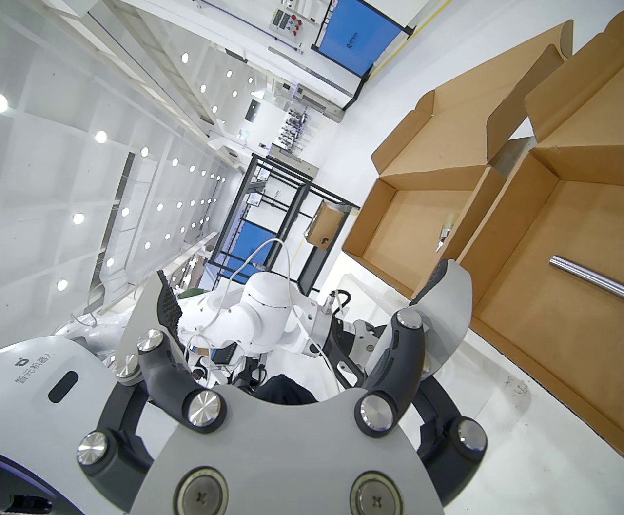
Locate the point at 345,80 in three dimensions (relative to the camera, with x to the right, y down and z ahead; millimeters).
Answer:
(800, -2802, 3773)

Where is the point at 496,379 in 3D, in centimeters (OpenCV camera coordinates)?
(23.2, 15.3, 25.0)

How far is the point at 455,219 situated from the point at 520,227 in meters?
0.115

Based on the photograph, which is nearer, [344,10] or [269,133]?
[344,10]

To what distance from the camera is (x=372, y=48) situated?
311.6 centimetres

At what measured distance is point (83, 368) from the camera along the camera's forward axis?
1.365ft

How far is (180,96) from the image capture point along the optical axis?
446.6cm

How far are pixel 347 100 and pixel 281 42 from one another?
1356mm

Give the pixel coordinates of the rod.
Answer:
(586, 275)

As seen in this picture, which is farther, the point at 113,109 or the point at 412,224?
the point at 113,109

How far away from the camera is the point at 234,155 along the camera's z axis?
19.163 ft

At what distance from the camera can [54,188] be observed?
300.2 cm

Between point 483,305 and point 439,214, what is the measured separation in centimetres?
20.0

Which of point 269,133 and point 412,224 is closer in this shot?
point 412,224

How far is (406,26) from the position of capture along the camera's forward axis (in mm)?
2664

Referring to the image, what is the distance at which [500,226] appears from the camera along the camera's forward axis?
0.270 metres

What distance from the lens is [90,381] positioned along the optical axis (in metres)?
0.411

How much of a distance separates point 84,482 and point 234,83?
6.441 metres
